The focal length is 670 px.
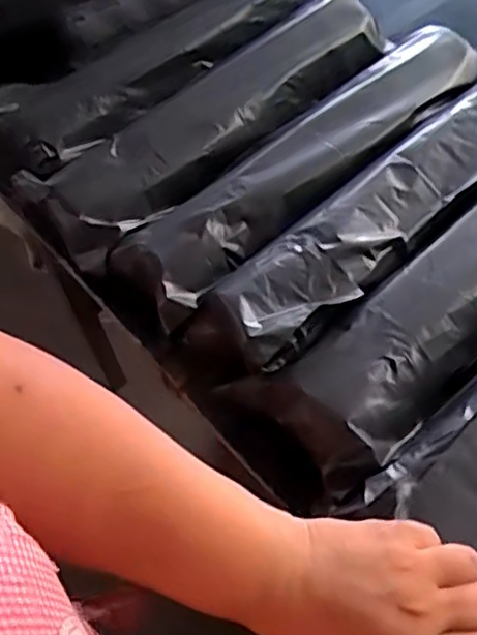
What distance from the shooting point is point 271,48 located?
0.680 metres

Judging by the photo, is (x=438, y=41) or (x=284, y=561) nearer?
(x=284, y=561)

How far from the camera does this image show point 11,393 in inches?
12.76

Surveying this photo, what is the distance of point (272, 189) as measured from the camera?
58.6 centimetres

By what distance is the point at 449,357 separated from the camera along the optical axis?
510 mm

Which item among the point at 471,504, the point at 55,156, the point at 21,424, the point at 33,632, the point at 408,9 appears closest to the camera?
the point at 33,632

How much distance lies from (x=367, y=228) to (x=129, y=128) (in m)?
0.252

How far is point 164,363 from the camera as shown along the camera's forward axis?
1.894 ft

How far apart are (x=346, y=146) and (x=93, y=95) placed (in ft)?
0.808

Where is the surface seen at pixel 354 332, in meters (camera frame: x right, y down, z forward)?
(0.087, 0.012, 0.502)

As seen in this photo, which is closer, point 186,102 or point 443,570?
point 443,570

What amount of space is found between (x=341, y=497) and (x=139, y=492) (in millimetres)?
181

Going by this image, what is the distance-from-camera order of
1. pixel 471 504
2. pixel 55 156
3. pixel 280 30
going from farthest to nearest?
pixel 280 30, pixel 55 156, pixel 471 504

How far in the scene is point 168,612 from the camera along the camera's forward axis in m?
1.132

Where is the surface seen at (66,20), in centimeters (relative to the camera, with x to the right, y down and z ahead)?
(-18.6, -32.1, 73.5)

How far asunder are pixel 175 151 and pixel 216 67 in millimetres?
132

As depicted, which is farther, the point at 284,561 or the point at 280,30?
the point at 280,30

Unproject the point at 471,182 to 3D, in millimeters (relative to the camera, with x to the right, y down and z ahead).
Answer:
(199, -115, 579)

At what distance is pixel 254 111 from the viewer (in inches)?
26.40

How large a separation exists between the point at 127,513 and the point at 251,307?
8.15 inches

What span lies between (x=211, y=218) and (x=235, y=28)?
0.290 metres

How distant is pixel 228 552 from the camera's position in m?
0.344

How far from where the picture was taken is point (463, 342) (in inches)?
20.34
